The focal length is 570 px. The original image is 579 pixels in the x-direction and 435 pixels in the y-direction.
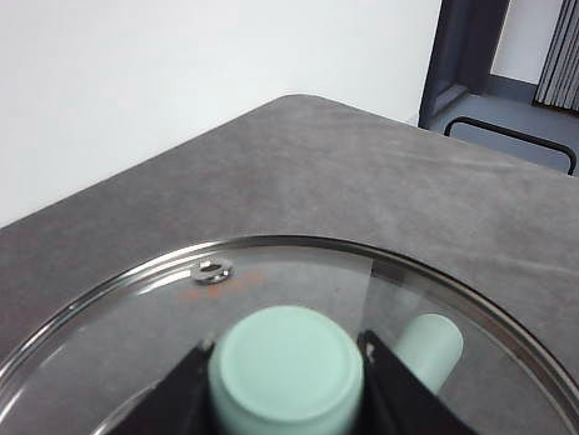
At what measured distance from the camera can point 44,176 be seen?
0.564 metres

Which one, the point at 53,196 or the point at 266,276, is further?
the point at 53,196

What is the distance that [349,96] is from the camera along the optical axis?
3.556ft

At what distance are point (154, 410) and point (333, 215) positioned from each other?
20.51 inches

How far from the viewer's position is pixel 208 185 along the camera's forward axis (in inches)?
25.06

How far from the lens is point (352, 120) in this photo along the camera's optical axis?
822mm

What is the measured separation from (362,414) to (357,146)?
2.166ft

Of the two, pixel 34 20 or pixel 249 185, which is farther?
pixel 249 185

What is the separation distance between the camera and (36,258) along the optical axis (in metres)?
0.506

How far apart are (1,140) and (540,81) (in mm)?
3166

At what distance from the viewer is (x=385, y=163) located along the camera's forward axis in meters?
0.715

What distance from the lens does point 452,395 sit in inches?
14.94

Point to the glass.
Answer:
(478, 381)

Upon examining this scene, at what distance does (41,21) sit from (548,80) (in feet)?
10.244

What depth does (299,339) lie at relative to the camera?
11.3 cm

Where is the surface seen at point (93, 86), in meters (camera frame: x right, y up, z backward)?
(-0.198, 0.132, -0.576)

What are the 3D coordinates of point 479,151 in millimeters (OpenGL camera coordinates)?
(255, 88, -765)

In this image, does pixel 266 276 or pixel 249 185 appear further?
pixel 249 185
